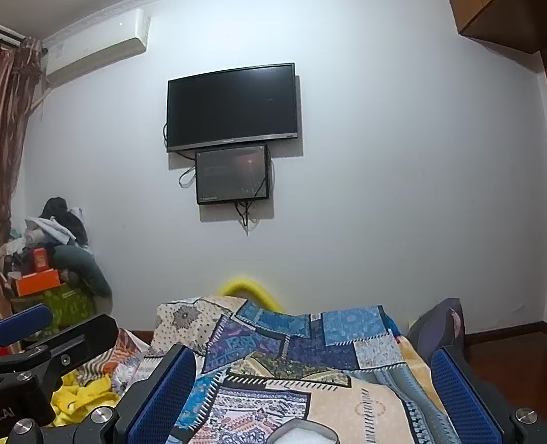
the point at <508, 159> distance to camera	5 feet
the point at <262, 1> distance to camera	5 feet
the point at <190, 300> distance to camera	3 feet
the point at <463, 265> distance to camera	5 feet
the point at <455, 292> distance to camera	5 feet
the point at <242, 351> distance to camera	2 feet
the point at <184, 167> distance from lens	6 feet
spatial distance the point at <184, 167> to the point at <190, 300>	3 feet
